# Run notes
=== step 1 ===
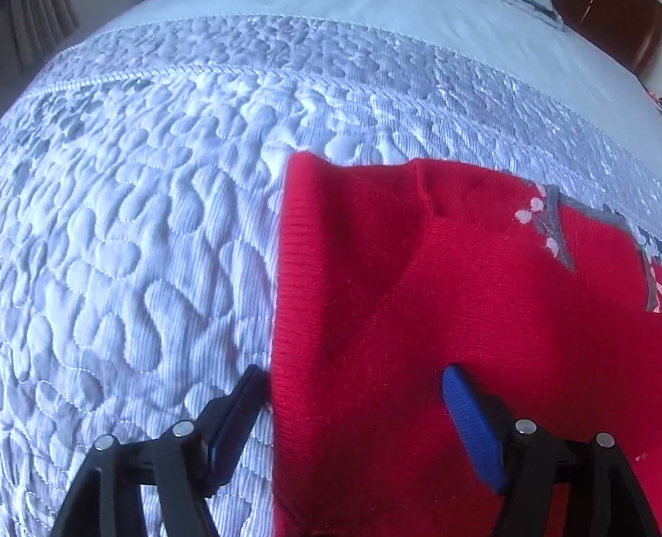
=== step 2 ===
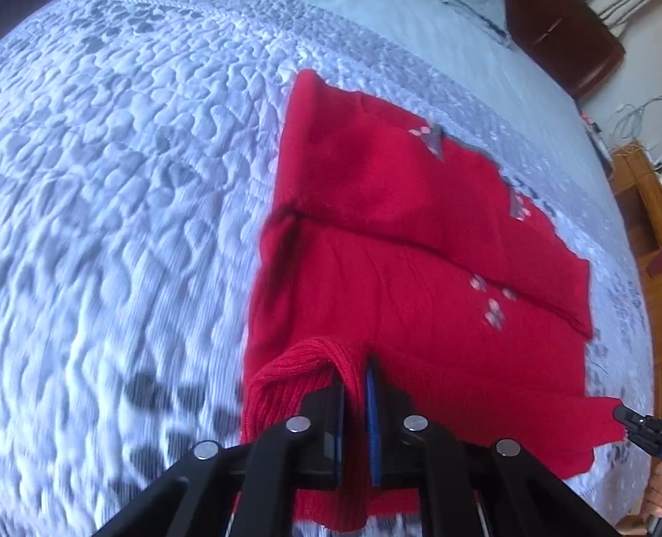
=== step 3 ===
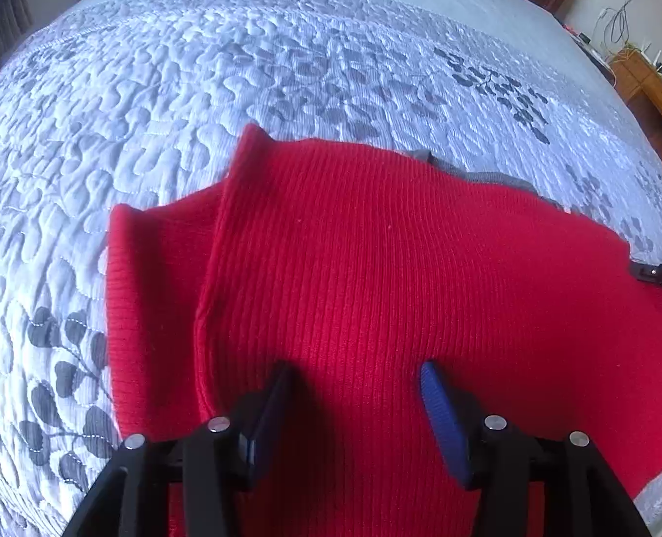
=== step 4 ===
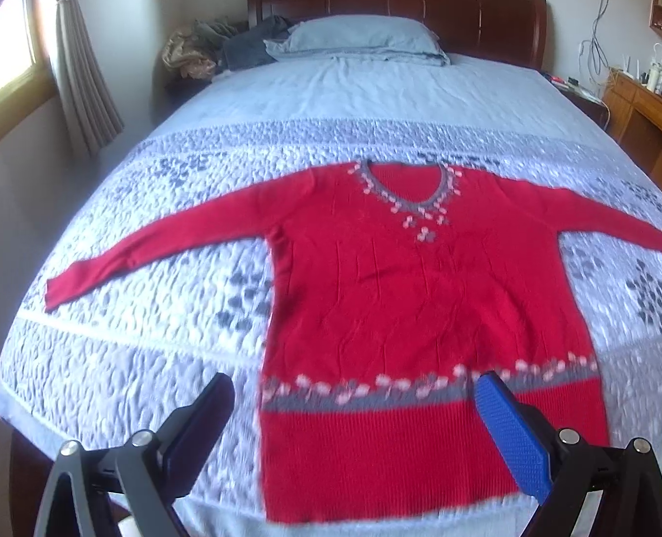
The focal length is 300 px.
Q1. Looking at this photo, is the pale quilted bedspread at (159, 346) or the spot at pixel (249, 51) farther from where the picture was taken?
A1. the spot at pixel (249, 51)

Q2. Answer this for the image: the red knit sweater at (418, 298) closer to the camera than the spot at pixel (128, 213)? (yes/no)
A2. yes

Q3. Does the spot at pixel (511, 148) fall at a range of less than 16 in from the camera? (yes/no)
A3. no

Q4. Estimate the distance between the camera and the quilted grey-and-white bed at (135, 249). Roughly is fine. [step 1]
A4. 5 in

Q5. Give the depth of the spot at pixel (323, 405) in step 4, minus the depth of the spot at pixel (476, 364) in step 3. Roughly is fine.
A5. 5 in

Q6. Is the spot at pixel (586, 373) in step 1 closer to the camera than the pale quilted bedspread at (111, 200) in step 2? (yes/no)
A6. yes

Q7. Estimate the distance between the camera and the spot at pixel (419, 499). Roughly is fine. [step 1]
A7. 3 in

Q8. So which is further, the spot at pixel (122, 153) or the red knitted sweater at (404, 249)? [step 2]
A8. the red knitted sweater at (404, 249)

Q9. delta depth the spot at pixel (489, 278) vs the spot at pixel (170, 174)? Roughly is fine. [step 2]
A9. 3 in

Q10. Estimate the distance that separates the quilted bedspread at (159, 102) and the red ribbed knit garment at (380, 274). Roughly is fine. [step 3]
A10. 8 in

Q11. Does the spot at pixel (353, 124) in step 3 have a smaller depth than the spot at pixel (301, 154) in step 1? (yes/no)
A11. no

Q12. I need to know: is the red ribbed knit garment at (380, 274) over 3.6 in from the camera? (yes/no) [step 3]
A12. yes

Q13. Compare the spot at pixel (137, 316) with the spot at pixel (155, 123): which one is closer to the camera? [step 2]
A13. the spot at pixel (137, 316)

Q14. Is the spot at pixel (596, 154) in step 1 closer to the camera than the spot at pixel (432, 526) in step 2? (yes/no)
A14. no

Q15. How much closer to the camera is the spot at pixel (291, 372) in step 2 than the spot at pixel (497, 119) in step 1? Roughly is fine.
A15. 4 in

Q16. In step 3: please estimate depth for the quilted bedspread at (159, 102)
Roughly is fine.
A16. 7 in

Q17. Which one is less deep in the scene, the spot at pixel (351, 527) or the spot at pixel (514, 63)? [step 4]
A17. the spot at pixel (351, 527)

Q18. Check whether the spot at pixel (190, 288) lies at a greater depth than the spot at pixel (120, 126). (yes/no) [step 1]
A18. no

